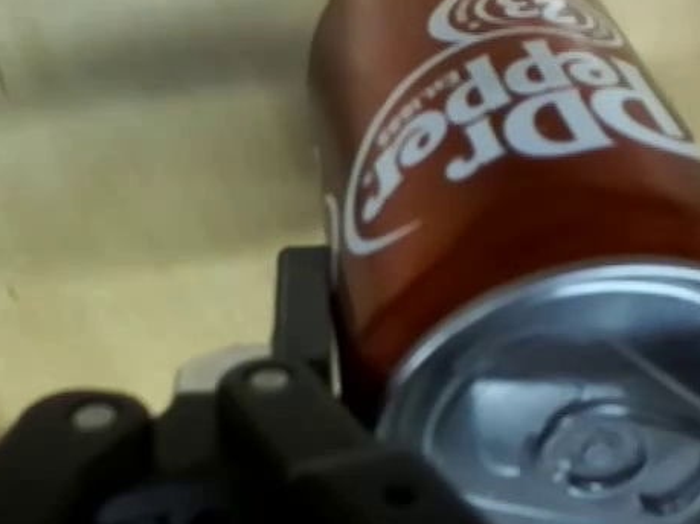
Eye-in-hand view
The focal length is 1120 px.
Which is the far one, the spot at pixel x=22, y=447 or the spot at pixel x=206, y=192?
the spot at pixel x=206, y=192
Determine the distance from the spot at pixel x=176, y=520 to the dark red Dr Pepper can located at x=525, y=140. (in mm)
59 mm
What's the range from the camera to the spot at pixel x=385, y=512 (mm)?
95 mm
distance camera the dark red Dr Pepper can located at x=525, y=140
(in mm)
134 mm
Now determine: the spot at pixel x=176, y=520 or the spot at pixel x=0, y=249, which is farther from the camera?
the spot at pixel x=0, y=249
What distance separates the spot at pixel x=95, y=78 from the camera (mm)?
208 mm
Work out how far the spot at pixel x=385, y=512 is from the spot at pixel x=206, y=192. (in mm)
138 mm
